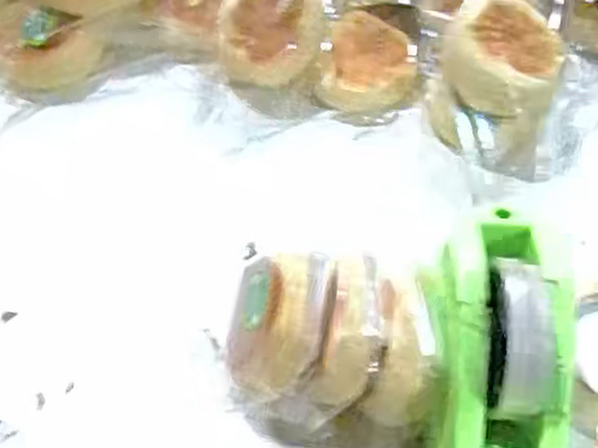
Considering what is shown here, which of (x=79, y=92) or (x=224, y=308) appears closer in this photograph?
(x=224, y=308)

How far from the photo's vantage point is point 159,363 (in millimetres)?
514

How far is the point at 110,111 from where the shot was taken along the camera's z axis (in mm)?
611

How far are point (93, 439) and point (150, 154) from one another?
21.0cm

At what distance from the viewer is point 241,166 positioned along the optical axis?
59.1 centimetres

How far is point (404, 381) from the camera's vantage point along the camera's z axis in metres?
0.451

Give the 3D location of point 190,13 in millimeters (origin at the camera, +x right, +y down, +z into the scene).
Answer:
(-87, -171, 647)

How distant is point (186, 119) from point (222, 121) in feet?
0.091

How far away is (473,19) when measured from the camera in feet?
1.912

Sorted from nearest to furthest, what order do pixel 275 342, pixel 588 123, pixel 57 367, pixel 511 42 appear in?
pixel 275 342 < pixel 57 367 < pixel 511 42 < pixel 588 123

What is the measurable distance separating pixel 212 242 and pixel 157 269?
0.138ft

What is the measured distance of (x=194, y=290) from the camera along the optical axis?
0.542m

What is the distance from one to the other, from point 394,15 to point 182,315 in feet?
0.969

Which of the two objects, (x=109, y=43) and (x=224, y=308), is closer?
(x=224, y=308)

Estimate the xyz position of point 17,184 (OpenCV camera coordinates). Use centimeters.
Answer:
(-20.3, -2.8, 57.9)

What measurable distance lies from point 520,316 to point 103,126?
1.136ft

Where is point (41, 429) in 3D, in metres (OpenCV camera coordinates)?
(-0.156, 0.124, 0.487)

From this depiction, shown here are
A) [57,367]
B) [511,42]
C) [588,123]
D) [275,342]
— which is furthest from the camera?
[588,123]

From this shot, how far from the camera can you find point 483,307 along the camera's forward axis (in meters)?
0.432

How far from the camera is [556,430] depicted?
42.4 centimetres

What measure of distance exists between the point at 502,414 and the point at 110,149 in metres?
0.339

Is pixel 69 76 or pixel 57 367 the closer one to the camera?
pixel 57 367

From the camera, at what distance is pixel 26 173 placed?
0.585 meters
